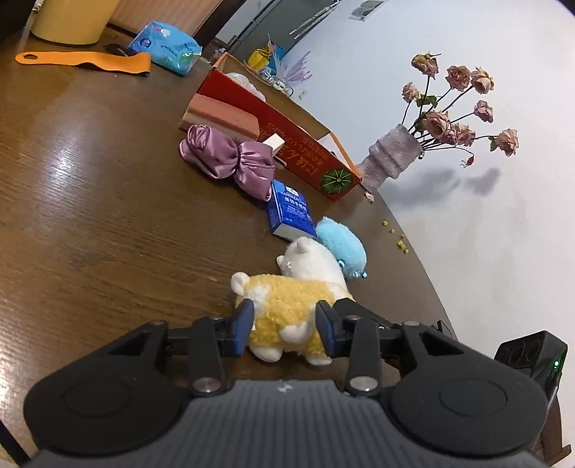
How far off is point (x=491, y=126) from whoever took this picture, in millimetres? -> 709
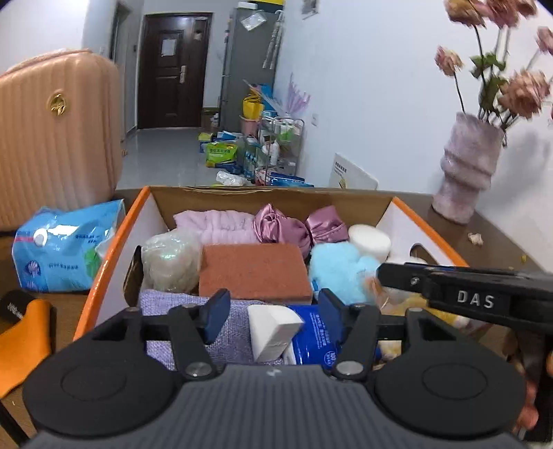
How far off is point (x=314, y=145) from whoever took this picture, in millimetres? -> 1681
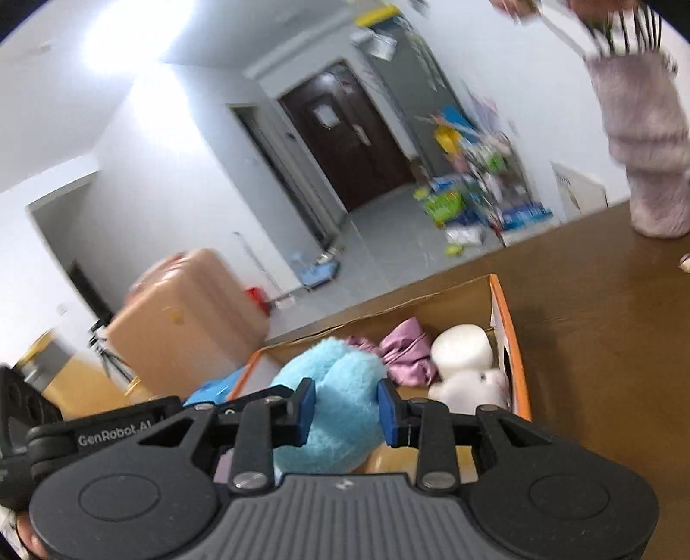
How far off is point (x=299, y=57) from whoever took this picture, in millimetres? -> 3380
